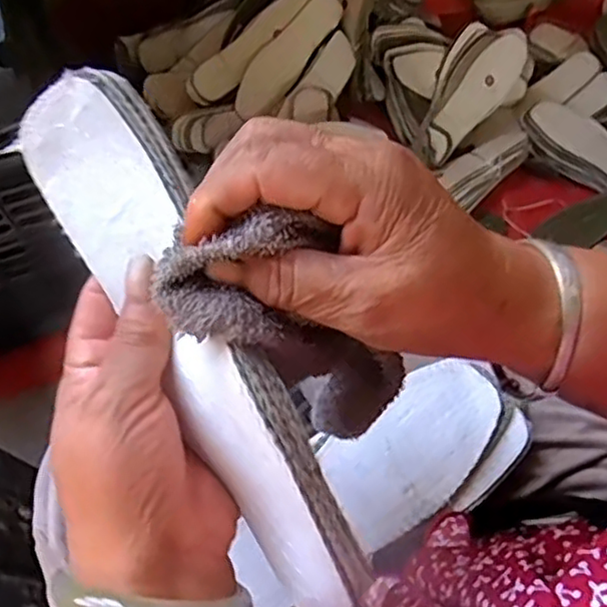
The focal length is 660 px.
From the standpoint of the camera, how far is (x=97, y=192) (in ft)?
0.873

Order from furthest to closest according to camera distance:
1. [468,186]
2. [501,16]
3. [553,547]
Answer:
[501,16] > [468,186] > [553,547]

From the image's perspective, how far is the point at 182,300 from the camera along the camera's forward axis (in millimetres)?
220

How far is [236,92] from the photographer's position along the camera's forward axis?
98.4 cm

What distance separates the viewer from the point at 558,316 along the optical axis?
0.772ft

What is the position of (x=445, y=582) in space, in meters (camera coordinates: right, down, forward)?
(0.064, 0.125, 0.297)

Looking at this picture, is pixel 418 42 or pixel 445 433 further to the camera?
pixel 418 42

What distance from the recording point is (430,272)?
206mm

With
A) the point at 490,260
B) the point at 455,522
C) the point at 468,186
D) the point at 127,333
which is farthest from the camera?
the point at 468,186

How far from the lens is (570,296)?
24.0cm

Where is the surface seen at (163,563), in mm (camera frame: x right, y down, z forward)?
(-50, 92, 233)

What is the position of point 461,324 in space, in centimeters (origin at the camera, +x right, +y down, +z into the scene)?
(5.2, 0.7, 21.7)

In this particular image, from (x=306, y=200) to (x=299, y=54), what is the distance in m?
0.884

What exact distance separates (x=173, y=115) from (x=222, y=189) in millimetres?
859

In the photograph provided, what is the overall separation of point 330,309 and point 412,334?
0.092 ft

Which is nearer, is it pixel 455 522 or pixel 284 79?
pixel 455 522

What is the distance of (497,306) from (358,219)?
0.185 ft

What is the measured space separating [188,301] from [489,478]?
0.241m

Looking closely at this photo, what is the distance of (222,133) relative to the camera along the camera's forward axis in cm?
97.6

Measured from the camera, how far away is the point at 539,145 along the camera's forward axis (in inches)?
39.84

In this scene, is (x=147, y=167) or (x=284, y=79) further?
(x=284, y=79)

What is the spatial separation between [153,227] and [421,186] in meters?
0.105

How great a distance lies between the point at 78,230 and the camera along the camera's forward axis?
10.71 inches
